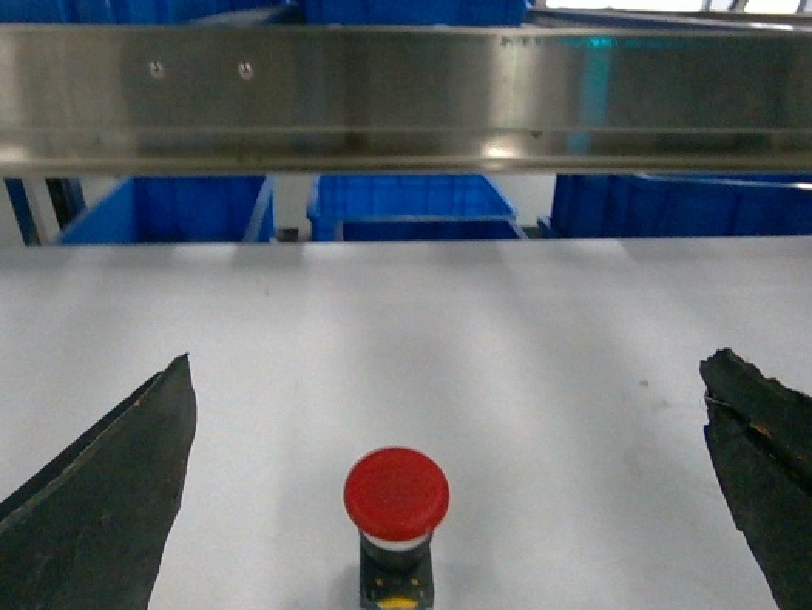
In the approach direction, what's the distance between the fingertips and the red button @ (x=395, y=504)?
Looks like 0.072 m.
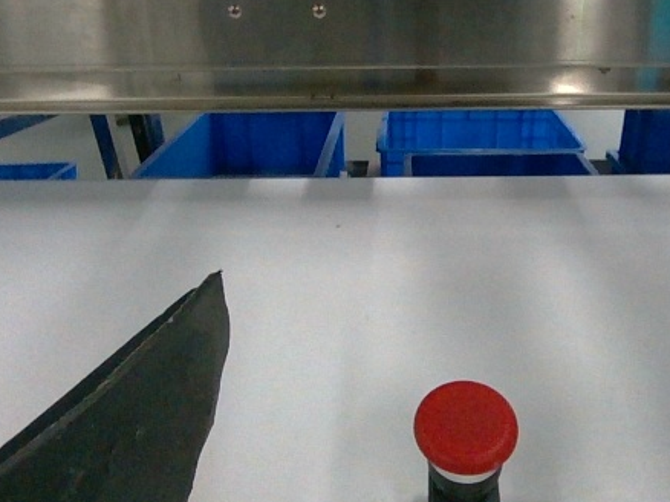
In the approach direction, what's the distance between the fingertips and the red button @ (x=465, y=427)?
Looks like 0.073 m.
